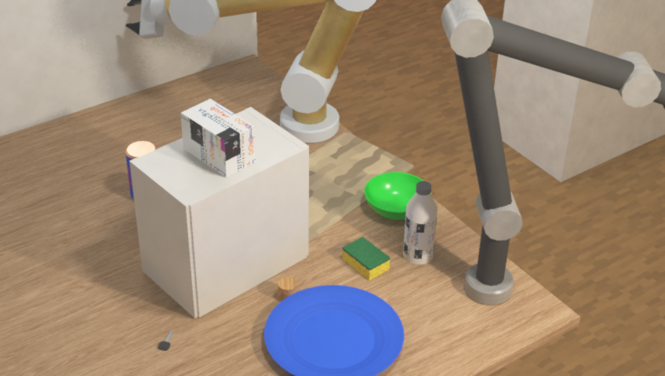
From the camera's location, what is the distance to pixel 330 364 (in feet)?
6.50

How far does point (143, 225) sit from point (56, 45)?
643mm

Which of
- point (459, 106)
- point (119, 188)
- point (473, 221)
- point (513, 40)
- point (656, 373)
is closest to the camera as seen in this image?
point (513, 40)

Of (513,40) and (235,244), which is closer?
(513,40)

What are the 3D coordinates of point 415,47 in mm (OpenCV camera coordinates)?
(352, -600, 4665)

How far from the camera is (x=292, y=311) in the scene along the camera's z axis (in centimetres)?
207.9

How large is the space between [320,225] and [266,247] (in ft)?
0.72

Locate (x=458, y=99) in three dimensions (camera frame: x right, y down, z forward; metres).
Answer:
(0.499, -0.350, 4.340)

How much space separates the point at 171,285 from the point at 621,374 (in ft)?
5.30

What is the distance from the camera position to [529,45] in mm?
1821

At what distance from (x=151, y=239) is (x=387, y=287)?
469 millimetres

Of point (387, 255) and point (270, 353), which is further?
point (387, 255)

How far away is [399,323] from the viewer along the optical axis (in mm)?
2046

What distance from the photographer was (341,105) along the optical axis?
4294 millimetres

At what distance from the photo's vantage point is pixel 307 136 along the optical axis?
99.65 inches

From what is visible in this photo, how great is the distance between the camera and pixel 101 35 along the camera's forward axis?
2567 millimetres

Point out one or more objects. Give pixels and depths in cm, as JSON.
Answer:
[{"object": "bottle", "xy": [420, 225], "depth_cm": 215.1}, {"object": "plate", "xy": [334, 332], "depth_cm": 204.8}]

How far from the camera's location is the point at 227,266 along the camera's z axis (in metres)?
2.06
